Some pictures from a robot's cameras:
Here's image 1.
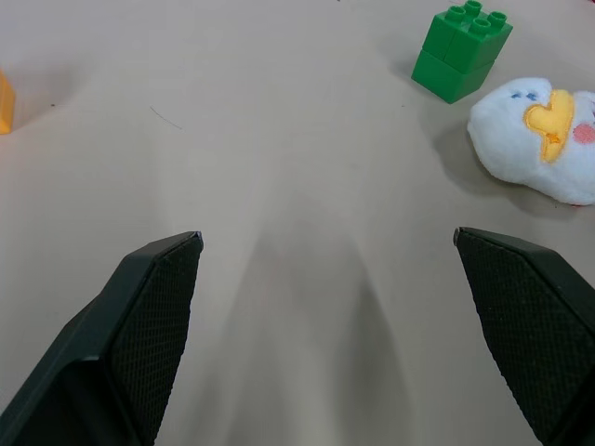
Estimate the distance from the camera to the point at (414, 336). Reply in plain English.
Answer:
That's 13.0 centimetres.
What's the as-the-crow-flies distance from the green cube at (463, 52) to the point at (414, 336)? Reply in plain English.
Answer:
Somewhere around 15.6 centimetres.
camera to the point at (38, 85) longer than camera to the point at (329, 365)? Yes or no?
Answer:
yes
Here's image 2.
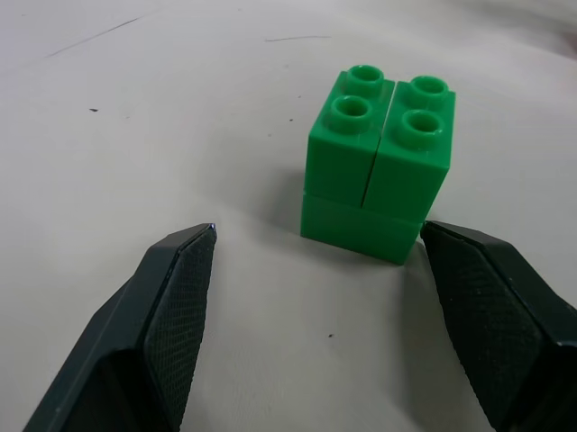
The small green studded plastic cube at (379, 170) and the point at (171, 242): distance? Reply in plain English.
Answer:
Best guess: 5.2 centimetres.
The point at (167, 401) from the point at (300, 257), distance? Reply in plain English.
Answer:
About 5.2 centimetres apart.
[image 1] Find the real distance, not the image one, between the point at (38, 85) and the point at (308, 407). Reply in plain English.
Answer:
Straight line: 22.5 centimetres.
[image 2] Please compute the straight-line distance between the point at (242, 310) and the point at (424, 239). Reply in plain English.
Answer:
Best guess: 5.7 centimetres.
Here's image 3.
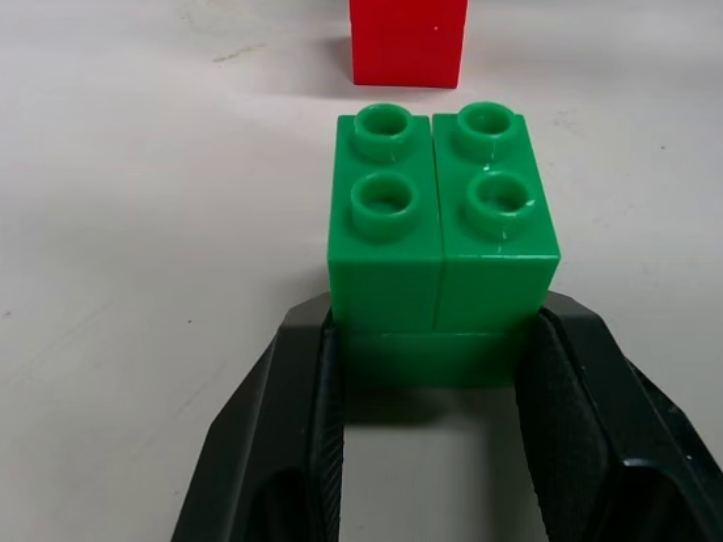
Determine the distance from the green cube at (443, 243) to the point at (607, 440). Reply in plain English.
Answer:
It's about 3.3 centimetres.
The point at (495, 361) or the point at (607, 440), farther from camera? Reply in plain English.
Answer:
The point at (495, 361) is farther.
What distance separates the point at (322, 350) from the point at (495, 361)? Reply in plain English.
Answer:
It comes to 3.2 centimetres.
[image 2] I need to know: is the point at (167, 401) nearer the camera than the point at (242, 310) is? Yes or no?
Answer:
yes
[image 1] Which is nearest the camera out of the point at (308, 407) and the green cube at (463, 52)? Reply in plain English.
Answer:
It looks like the point at (308, 407) is nearer.
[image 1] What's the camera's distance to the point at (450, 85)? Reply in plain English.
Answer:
I'd estimate 21.3 centimetres.
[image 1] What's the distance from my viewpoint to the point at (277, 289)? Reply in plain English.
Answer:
The camera is 13.9 centimetres from the point at (277, 289).
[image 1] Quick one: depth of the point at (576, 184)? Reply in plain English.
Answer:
It's 16.1 centimetres away.
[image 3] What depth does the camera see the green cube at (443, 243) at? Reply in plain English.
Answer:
That's 7.4 centimetres.
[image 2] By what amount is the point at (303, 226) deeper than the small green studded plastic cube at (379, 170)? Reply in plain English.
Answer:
by 2.2 centimetres
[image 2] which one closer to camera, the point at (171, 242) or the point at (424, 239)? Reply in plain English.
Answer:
The point at (171, 242) is nearer.
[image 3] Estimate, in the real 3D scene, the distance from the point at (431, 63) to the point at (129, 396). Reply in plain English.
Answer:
About 11.5 centimetres, straight-line.
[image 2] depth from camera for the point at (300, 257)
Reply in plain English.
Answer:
About 10.5 centimetres from the camera.
